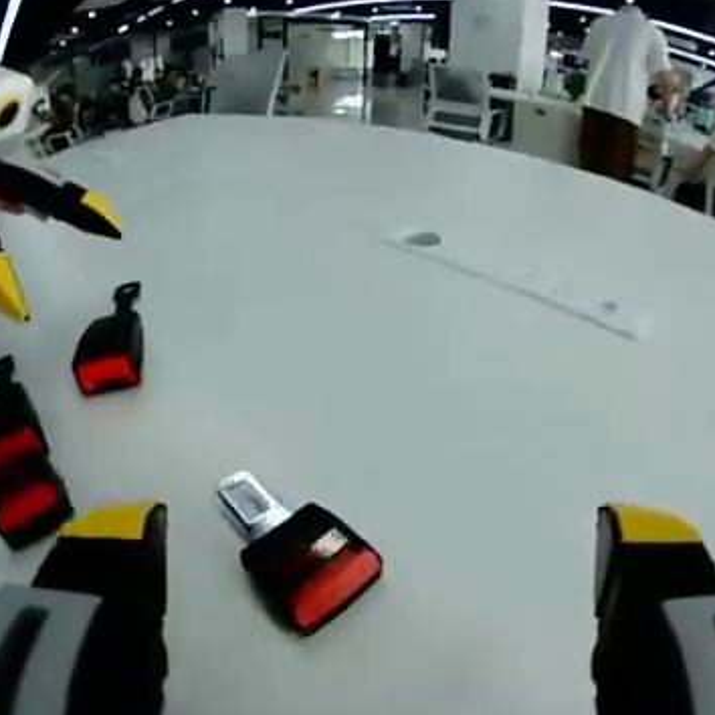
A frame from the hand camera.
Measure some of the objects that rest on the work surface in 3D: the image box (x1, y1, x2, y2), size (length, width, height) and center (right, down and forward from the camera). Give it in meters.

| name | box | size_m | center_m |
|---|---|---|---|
| black red seatbelt buckle | [218, 473, 382, 636] | [0.091, 0.049, 0.025] | [-0.037, 0.085, 0.182] |

